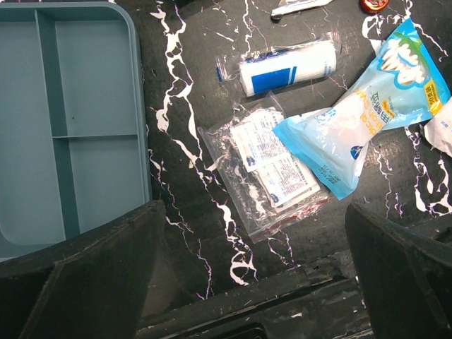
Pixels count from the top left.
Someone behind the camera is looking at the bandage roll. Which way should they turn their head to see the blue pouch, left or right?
right

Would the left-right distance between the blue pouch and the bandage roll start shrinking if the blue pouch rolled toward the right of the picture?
no

